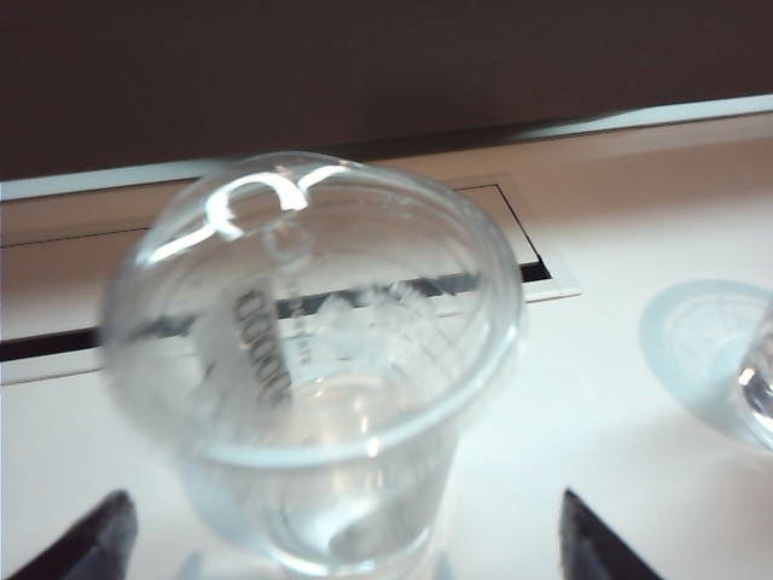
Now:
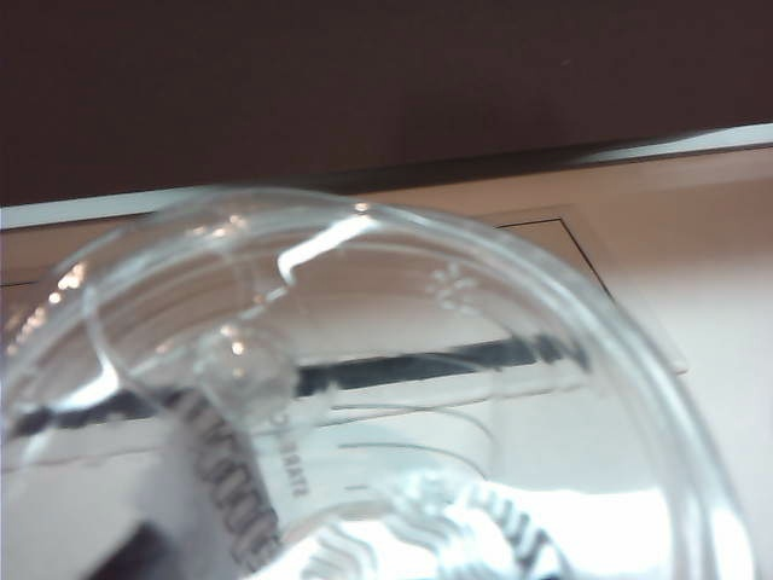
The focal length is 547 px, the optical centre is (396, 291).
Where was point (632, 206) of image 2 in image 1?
[554, 173]
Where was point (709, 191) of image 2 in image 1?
[615, 161]
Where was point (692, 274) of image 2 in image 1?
[593, 225]
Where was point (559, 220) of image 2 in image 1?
[496, 185]
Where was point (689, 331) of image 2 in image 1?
[584, 265]
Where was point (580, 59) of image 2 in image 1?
[510, 56]
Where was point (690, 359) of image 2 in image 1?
[584, 286]
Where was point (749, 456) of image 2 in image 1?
[615, 345]
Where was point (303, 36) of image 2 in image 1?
[289, 38]
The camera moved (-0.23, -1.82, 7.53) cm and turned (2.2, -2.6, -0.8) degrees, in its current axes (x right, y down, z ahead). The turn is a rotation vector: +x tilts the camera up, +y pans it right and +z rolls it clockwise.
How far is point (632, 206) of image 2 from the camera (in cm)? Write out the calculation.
Same point in image 1: (554, 173)
Lens distortion: small
Without the rotation = (554, 173) rotated by (-2.2, 2.6, 0.8) degrees = (581, 196)
Shift in x = 581 - 632 = -51 px
Pixels from centre = 581 - 396 = 185 px
Depth = (focal length · move right - pixels from centre · move ahead) / shift = (547 · (-0.23) - 185 · 7.53) / (-51) = (-125.81 - 1393.05) / (-51) = -1518.86 / (-51) = 29.8 cm
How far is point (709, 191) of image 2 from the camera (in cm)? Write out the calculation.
Same point in image 1: (615, 161)
Lens distortion: small
Without the rotation = (615, 161) rotated by (-2.2, 2.6, 0.8) degrees = (644, 184)
Shift in x = 644 - 709 = -65 px
Pixels from centre = 644 - 396 = 248 px
Depth = (focal length · move right - pixels from centre · move ahead) / shift = (547 · (-0.23) - 248 · 7.53) / (-65) = (-125.81 - 1867.44) / (-65) = -1993.25 / (-65) = 30.7 cm
